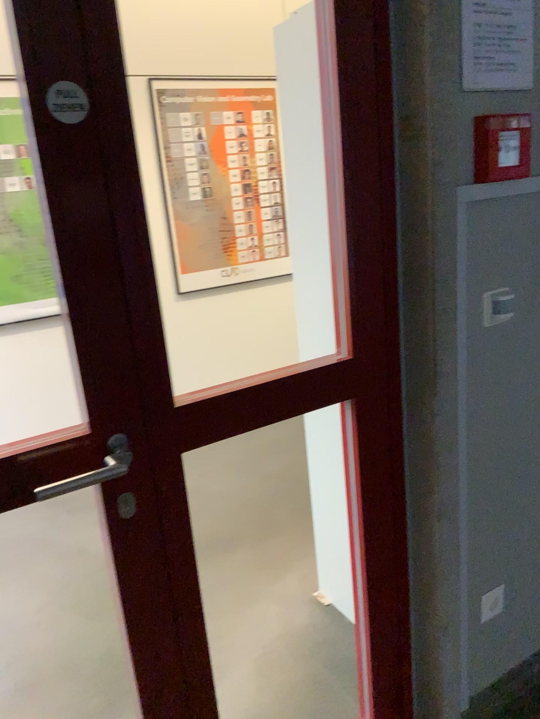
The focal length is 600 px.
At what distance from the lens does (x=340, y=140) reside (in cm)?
116

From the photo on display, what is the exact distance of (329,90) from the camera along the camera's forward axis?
3.76 feet

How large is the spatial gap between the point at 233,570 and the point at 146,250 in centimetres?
175

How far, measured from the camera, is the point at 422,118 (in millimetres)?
1174

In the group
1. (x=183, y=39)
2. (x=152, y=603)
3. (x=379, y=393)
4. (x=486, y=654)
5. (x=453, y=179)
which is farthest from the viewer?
(x=183, y=39)

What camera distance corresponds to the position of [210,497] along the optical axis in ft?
9.82

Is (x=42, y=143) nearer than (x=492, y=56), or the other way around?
(x=42, y=143)

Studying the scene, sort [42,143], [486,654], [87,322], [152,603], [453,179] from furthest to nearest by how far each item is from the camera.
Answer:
[486,654] → [453,179] → [152,603] → [87,322] → [42,143]

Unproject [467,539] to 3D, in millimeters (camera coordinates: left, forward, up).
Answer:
(-503, 1524, -477)

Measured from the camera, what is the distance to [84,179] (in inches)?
36.1

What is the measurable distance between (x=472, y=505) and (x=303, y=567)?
104cm

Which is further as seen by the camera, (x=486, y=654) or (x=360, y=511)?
(x=486, y=654)

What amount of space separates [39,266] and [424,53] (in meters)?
2.84

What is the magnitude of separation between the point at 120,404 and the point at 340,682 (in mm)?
1294

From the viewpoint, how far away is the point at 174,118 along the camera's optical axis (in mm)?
3705

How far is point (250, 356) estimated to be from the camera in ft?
14.3

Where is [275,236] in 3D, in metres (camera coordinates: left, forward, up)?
(-0.05, 4.30, 0.83)

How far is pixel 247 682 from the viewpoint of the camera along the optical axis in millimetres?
1848

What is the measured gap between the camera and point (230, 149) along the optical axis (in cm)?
393

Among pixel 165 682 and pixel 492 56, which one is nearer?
pixel 165 682

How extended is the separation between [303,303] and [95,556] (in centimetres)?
148

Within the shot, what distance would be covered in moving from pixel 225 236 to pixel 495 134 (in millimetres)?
2889

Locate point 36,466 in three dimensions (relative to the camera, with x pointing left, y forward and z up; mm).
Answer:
(377, 975, -187)
